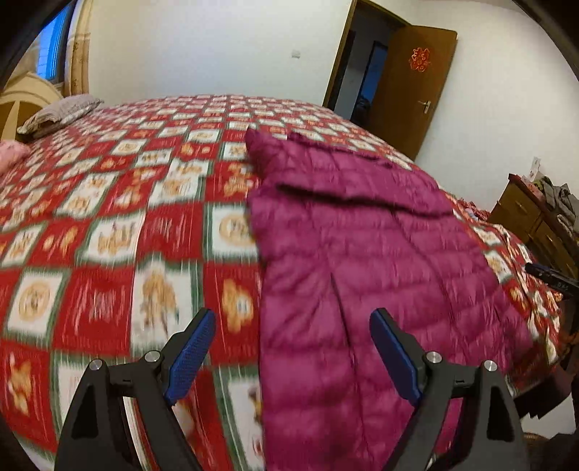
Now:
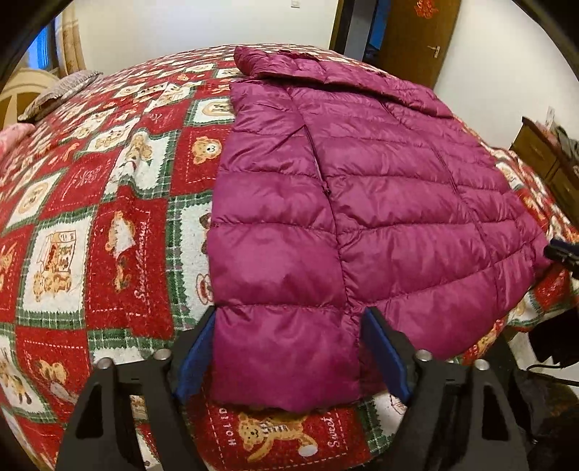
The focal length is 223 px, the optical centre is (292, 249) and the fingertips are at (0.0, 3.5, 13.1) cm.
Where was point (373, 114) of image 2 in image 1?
[387, 241]
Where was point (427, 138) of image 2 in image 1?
[432, 260]
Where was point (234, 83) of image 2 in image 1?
[249, 186]
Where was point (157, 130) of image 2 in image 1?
[173, 255]
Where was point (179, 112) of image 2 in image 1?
[193, 227]
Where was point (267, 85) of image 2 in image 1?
[287, 202]
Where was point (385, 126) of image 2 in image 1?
[397, 257]
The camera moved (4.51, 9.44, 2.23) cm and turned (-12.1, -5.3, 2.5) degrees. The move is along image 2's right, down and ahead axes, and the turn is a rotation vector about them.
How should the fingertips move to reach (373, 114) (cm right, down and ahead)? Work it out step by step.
In image 1: (387, 241)
Lens distortion: too large to triangulate
Estimated depth ≈ 22.3 cm
Right of the camera ≈ 10.0 cm
Down from the camera ≈ -16.5 cm
From the fingertips = (right, down, depth) − fingertips = (10.0, -16.5, 22.3) − (0.0, 3.5, 13.1) = (10.0, -20.0, 9.2) cm
Would the fingertips close on that exact spot? no
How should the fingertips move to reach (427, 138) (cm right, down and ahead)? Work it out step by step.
In image 1: (432, 260)
Lens distortion: too large to triangulate
Estimated depth ≈ 21.5 cm
Right of the camera ≈ 17.0 cm
Down from the camera ≈ -13.9 cm
From the fingertips = (right, down, depth) − fingertips = (17.0, -13.9, 21.5) − (0.0, 3.5, 13.1) = (17.0, -17.4, 8.4) cm
Would the fingertips close on that exact spot? no
